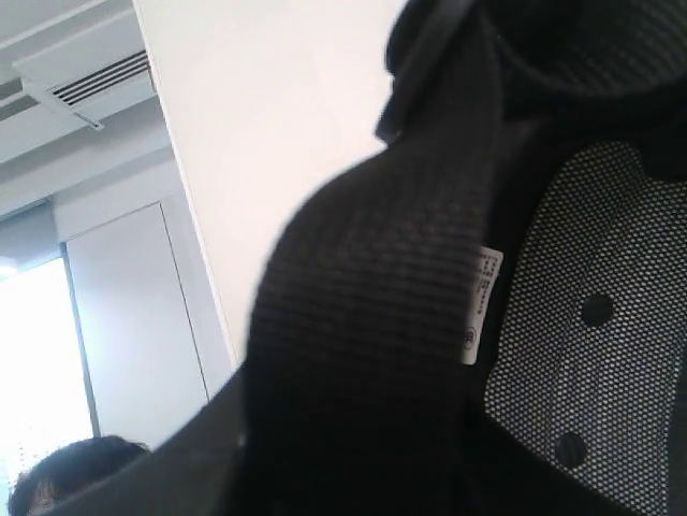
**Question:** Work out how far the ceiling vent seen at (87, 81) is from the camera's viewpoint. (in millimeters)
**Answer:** 2779 millimeters

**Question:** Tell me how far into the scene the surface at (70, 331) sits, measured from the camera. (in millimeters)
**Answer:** 2913 millimeters

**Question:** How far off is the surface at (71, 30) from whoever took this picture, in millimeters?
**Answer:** 2500 millimeters

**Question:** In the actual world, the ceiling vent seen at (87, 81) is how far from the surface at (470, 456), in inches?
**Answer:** 123.4 inches

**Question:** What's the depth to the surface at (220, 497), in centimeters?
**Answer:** 6.1 centimeters

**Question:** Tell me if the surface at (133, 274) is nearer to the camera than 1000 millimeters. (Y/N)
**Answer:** N

